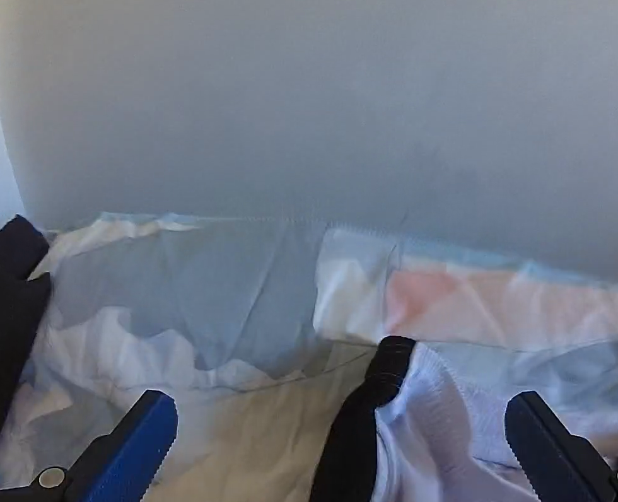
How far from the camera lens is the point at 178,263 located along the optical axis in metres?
0.298

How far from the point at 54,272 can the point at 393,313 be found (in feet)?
0.993

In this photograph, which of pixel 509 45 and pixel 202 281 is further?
pixel 509 45

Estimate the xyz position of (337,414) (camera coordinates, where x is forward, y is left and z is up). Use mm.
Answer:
(234, -17, -106)

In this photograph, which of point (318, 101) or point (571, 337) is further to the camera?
point (318, 101)

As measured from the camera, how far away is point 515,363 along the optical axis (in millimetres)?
267

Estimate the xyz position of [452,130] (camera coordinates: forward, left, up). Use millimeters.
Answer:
(569, -227, 198)

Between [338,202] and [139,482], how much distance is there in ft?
2.020

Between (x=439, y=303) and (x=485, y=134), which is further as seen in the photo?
(x=485, y=134)

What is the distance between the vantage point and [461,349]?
0.272 m

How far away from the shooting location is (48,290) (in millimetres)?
279

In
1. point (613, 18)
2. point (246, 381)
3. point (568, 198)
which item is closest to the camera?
point (246, 381)

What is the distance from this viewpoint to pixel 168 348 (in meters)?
0.266

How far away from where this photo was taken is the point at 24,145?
642 millimetres

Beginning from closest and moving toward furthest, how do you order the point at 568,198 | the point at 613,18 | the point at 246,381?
the point at 246,381 < the point at 613,18 < the point at 568,198

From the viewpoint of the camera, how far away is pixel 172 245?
1.016 feet

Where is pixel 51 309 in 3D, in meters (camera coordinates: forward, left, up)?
(0.277, 0.225, -0.046)

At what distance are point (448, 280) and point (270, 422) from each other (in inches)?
7.19

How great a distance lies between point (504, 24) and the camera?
1.493 feet

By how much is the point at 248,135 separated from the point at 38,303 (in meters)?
0.438

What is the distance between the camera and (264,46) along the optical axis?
0.526 meters

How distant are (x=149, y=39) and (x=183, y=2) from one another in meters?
0.082

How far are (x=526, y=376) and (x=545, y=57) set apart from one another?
50.2 cm
